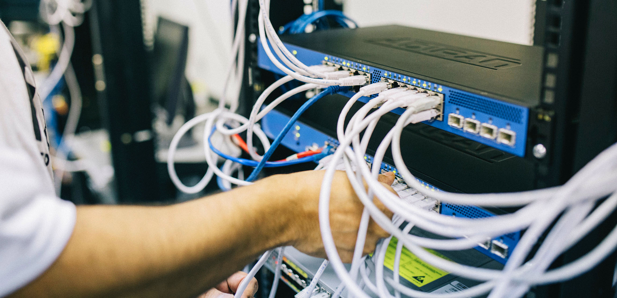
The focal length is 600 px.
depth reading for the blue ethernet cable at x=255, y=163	91.8 centimetres.
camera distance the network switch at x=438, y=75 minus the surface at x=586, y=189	15.8 centimetres.
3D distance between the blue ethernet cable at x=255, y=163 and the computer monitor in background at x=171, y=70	89.2 centimetres.
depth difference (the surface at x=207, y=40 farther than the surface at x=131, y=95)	60.7 centimetres.
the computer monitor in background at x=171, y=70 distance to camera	171.6 centimetres.
